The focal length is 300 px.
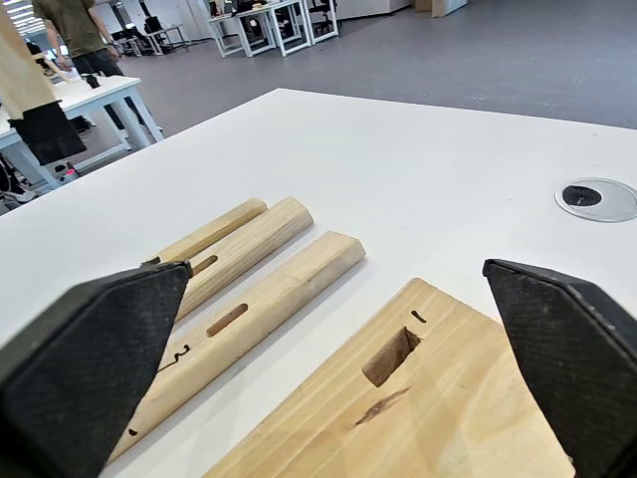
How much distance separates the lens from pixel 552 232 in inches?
8.93

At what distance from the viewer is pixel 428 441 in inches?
5.05

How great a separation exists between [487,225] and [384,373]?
0.153 meters

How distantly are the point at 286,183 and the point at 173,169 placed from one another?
247 mm

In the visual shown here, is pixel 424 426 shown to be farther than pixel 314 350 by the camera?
No

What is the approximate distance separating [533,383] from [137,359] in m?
0.095

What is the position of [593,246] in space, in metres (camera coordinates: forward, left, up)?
(0.210, -0.182, 0.004)

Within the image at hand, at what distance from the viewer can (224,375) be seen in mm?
205

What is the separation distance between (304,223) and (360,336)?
157 mm

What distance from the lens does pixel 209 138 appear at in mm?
577

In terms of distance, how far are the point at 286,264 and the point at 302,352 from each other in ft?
0.227

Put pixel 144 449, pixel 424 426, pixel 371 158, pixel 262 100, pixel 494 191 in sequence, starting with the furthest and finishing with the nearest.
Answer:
pixel 262 100 > pixel 371 158 > pixel 494 191 > pixel 144 449 > pixel 424 426

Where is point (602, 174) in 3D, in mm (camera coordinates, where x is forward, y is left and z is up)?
(257, -231, 67)

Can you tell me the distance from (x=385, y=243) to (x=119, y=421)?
22.2cm

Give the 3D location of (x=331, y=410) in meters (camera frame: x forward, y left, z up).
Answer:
(0.147, 0.000, -0.077)

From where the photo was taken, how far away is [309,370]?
0.194m

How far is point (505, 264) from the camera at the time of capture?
8.6 cm

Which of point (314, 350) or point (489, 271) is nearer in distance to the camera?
point (489, 271)

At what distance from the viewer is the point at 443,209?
276 millimetres

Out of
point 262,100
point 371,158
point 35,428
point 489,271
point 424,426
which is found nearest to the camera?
point 35,428

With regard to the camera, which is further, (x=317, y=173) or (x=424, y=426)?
(x=317, y=173)

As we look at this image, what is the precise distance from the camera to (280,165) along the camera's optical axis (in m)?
0.423

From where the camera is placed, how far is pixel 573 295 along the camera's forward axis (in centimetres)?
6.2
